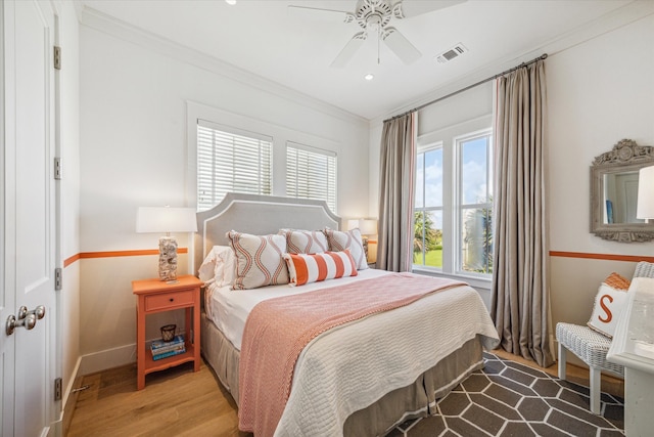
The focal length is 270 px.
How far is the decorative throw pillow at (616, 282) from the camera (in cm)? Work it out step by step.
Opposite edges: (606, 277), (628, 288)
True span ≈ 18.8 cm
Apparent span = sqrt((628 - 606)^2 + (288 - 277)^2) = 25 px
Distance = focal length * true span / apparent span = 270 * 18.8 / 25 = 203.0 cm
